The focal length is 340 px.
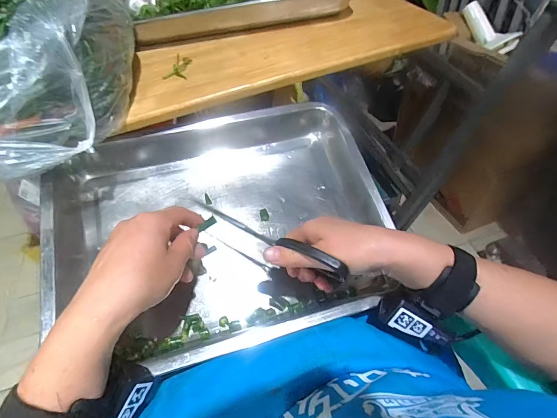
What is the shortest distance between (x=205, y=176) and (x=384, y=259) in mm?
271

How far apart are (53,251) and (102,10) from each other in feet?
0.868

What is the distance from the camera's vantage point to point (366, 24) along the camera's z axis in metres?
0.527

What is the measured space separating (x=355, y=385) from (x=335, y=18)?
1.770 feet

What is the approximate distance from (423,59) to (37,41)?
1.001 metres

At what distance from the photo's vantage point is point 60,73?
32.5 cm

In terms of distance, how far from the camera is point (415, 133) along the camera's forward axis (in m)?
1.017

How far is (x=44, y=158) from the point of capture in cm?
33.7

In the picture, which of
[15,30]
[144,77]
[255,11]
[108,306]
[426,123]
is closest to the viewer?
[108,306]

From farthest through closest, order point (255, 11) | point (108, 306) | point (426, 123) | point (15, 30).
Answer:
point (426, 123), point (255, 11), point (15, 30), point (108, 306)

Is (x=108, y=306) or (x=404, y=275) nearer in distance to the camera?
(x=108, y=306)

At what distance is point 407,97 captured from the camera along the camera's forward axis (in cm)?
116.5

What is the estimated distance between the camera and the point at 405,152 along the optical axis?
1.020m

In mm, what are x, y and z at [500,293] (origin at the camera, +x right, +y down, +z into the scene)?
(205, 78, 310)

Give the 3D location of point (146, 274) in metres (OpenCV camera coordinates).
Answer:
(-0.103, 0.051, 0.261)

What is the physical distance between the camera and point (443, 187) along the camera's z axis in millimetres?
1119

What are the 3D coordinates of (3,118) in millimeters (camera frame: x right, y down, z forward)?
(-261, -86, 319)

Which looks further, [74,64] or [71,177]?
[71,177]

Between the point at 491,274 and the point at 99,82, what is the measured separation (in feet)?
1.457

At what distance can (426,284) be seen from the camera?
1.016ft

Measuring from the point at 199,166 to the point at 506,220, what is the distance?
1072 millimetres

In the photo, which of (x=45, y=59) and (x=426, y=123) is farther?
(x=426, y=123)

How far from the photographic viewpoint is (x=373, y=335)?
0.331m
